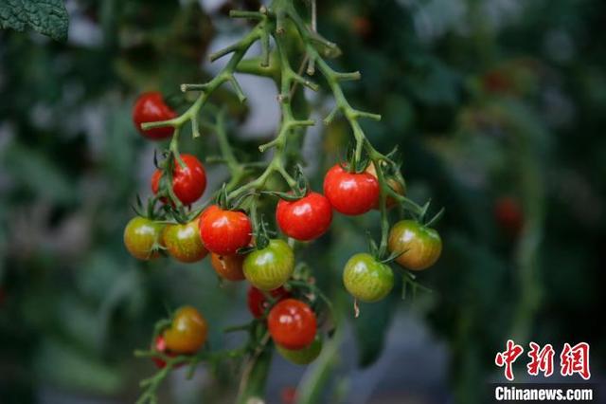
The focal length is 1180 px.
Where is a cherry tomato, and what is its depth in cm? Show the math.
Location: (350, 191)
Opposite edges: (324, 180), (377, 200)
Apparent size = sqrt((377 - 324)^2 + (200 - 180)^2) = 57 px
True size ≈ 2.6 cm
Depth = focal length * true size / apparent size = 1180 * 2.6 / 57 = 53.8 cm
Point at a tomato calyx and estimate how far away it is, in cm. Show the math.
Location: (294, 190)
Opposite edges: (278, 197), (308, 179)
Apparent size = sqrt((308 - 278)^2 + (197 - 179)^2) = 35 px
True size ≈ 1.6 cm
Depth = focal length * true size / apparent size = 1180 * 1.6 / 35 = 53.9 cm
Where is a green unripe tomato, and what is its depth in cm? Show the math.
Location: (270, 266)
Opposite edges: (248, 281), (291, 248)
Apparent size = sqrt((291 - 248)^2 + (281 - 248)^2) = 54 px
True size ≈ 2.5 cm
Depth = focal length * true size / apparent size = 1180 * 2.5 / 54 = 54.6 cm
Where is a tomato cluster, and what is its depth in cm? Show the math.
Location: (260, 249)
Opposite edges: (127, 227), (431, 264)
Apparent size = sqrt((431 - 127)^2 + (264 - 227)^2) = 306 px
True size ≈ 14.7 cm
Depth = focal length * true size / apparent size = 1180 * 14.7 / 306 = 56.7 cm
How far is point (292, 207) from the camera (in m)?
0.556
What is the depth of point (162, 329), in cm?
64.9
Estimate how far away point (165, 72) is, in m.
0.810
